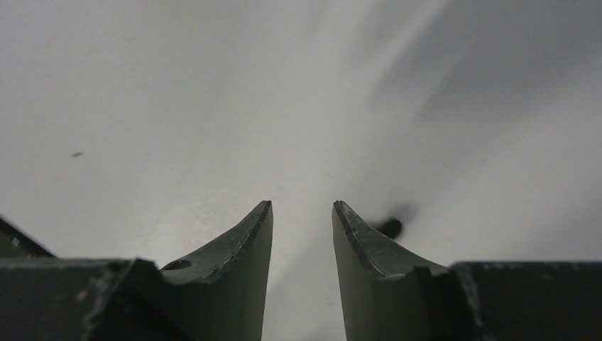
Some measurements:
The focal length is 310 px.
I'd like the distance from the camera to the spot at pixel (540,136). Spell it out.
sixteen centimetres
What is the distance between the camera and the spot at pixel (219,51)? Spell it out.
nineteen centimetres
Camera-to-spot at pixel (575,186) range? Spell it out.
sixteen centimetres
What's the distance between the spot at pixel (575,186) and the spot at pixel (540,136)? Spell it out.
four centimetres
